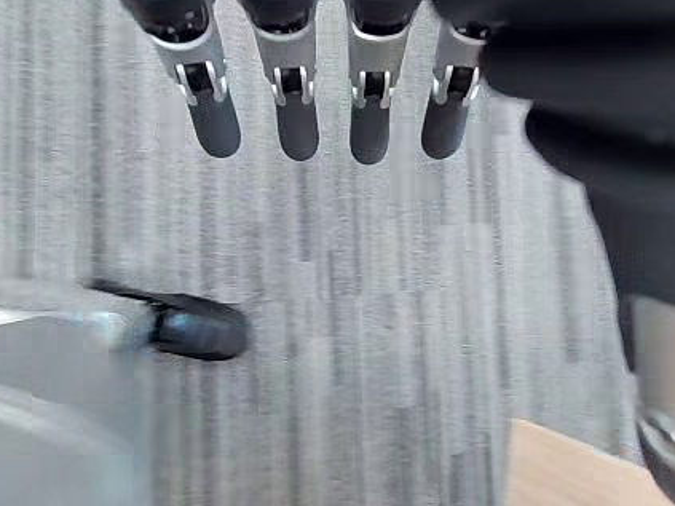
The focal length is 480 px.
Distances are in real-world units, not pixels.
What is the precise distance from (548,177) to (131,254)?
0.60 metres

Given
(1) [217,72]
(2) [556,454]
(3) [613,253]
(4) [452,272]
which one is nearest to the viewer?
(3) [613,253]

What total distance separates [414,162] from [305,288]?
23.4 centimetres

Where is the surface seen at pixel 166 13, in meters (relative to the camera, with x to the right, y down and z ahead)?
(-0.033, -0.047, 0.094)

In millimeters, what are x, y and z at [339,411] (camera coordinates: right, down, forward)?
(3, 201, 624)

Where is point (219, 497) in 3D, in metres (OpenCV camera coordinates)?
(-0.137, 0.283, 0.577)

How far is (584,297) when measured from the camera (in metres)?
0.75

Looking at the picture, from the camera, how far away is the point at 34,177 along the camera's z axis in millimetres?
543

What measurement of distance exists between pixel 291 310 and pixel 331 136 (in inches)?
9.25

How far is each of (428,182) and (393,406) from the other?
31.0 cm

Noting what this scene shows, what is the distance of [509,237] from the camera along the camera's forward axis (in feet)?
2.34

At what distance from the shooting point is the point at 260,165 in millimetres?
614

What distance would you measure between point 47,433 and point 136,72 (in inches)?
19.13

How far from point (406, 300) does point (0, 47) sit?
563 mm

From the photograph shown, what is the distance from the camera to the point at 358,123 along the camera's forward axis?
0.552ft

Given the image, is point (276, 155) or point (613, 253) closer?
point (613, 253)

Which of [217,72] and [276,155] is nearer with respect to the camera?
[217,72]

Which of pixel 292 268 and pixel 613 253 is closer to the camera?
pixel 613 253

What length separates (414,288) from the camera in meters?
0.67

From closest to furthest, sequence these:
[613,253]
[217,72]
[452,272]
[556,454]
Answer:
[613,253], [217,72], [556,454], [452,272]

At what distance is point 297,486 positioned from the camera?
604 millimetres

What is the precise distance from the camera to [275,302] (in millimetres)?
610

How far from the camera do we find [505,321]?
70.3 centimetres
